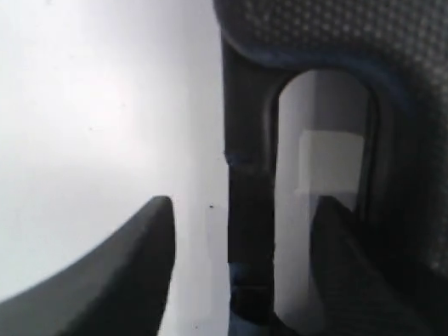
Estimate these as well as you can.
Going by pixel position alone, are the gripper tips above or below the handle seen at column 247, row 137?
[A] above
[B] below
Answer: B
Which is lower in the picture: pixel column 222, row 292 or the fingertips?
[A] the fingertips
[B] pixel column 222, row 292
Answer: B
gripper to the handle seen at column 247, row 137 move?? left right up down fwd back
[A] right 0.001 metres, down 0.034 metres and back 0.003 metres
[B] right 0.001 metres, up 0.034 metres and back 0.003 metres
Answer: B
